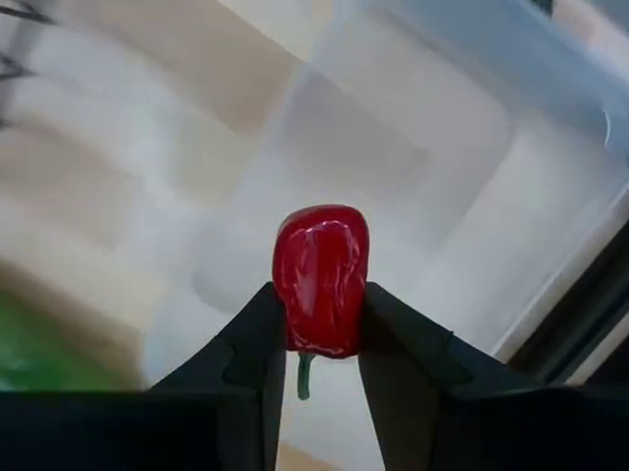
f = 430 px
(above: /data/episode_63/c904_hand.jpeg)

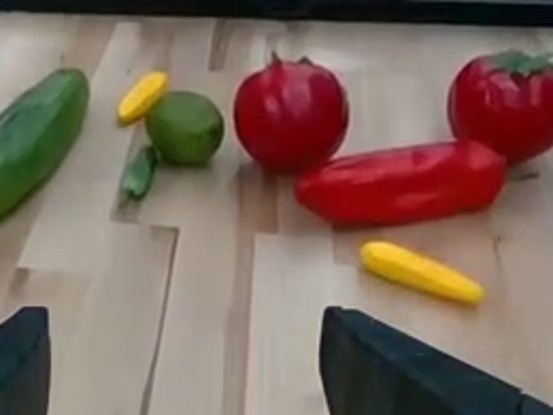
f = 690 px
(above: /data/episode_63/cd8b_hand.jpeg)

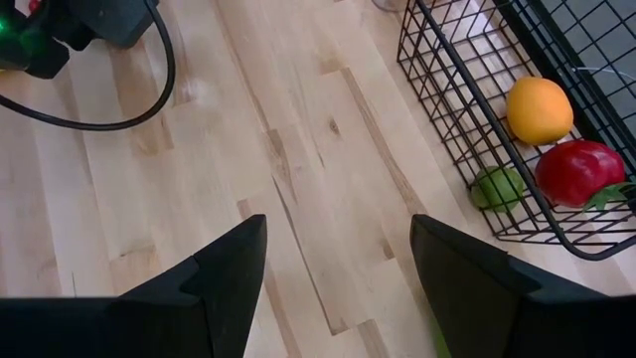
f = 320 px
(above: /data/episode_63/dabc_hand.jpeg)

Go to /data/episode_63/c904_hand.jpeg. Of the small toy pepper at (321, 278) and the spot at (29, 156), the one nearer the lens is the small toy pepper at (321, 278).
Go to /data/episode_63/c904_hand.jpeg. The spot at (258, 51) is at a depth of 8 inches.
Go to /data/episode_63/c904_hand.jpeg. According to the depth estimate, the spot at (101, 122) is 7 inches from the camera.
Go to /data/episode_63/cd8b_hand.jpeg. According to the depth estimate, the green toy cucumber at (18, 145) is 16 inches from the camera.
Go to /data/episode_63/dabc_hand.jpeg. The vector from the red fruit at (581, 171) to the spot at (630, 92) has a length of 4 inches.
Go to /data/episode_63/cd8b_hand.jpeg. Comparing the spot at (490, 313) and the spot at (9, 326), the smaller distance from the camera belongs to the spot at (9, 326).
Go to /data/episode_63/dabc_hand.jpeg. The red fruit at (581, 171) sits 12 inches from the camera.
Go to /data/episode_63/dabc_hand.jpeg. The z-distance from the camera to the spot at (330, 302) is 12 inches.
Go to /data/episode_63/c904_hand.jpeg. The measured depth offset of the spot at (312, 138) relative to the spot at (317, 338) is 4 inches.
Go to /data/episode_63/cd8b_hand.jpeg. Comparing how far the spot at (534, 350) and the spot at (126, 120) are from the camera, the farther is the spot at (126, 120).
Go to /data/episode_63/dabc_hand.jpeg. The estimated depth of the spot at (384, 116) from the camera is 15 inches.
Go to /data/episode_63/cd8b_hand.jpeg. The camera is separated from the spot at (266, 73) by 17 inches.
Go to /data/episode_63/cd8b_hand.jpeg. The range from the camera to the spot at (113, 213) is 16 inches.
